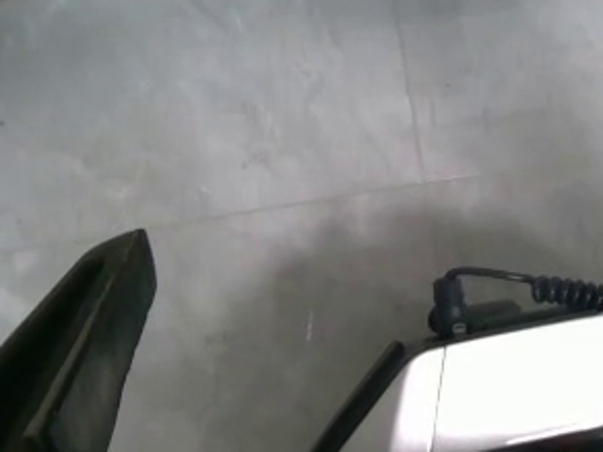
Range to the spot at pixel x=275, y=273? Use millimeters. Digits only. 739
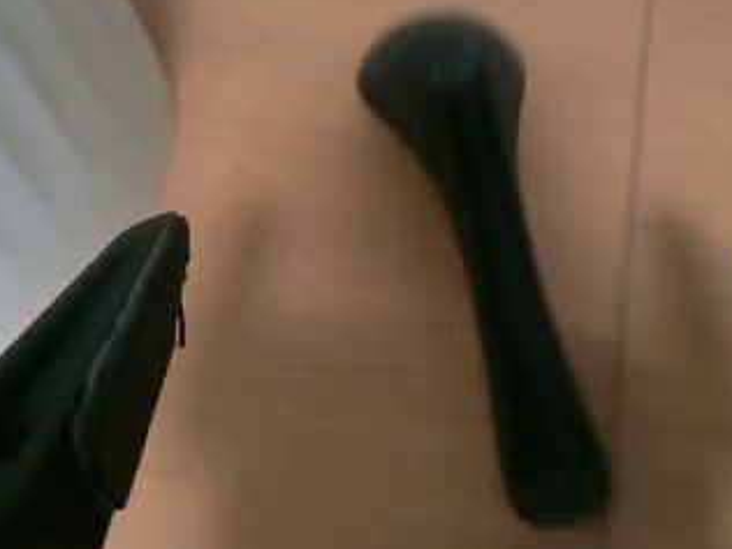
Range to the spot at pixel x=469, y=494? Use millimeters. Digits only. 150
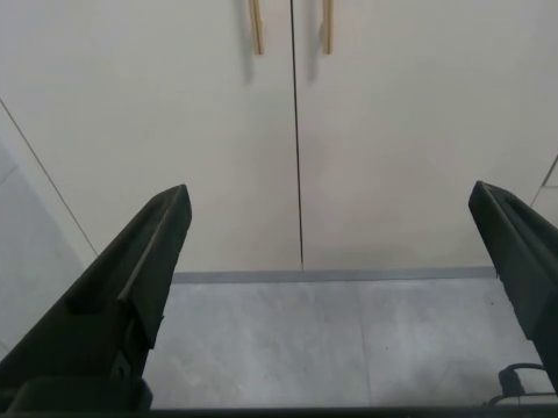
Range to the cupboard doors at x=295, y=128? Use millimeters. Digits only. 543
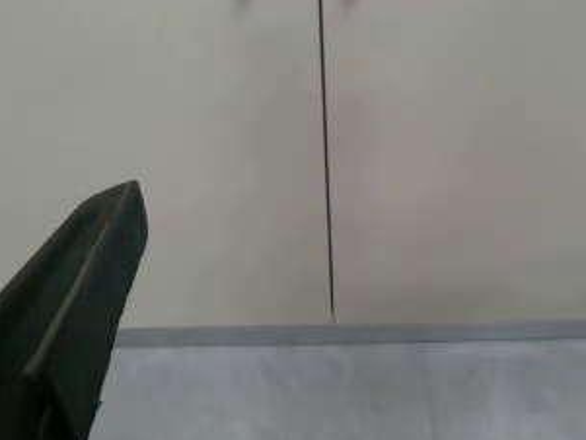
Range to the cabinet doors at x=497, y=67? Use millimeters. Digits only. 520
